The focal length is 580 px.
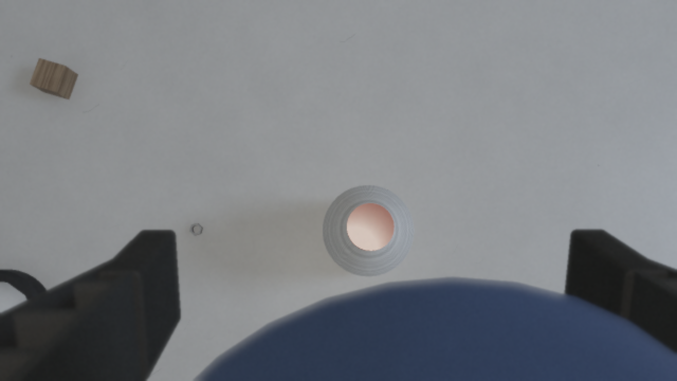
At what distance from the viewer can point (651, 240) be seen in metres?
0.499

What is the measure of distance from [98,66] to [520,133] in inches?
15.10

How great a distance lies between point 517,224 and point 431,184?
8.2cm

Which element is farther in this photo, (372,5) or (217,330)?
(372,5)

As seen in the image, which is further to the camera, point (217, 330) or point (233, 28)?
point (233, 28)

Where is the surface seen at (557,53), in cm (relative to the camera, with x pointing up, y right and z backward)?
(12.3, 19.7, -52.0)

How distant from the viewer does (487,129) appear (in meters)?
0.513

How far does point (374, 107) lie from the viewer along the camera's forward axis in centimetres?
51.7

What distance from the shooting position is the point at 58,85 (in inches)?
19.63

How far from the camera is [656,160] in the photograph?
0.507 m

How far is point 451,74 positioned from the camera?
0.519m

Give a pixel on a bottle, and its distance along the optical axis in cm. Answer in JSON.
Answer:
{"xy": [368, 231], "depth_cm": 36.6}

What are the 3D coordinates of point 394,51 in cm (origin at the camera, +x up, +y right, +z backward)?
(12.5, 5.0, -52.3)

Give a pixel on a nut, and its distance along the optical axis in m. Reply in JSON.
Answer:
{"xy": [193, 227], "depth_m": 0.502}

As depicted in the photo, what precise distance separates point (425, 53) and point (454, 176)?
0.374ft

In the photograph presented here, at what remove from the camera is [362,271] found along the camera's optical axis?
1.311 feet

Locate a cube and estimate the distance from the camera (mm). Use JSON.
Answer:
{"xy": [54, 78], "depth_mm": 499}

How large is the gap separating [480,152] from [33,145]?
39.7 centimetres

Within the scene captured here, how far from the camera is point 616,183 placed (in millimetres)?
505
